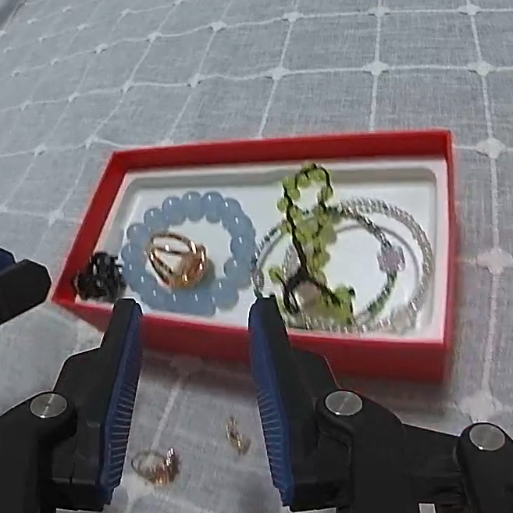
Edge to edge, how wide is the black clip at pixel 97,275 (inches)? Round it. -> 1 in or so.
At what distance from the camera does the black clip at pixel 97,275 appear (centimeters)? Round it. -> Around 23 cm.
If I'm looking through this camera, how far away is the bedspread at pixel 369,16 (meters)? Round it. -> I'd estimate 0.35 m.
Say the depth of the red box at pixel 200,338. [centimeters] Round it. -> Estimated at 20 cm.
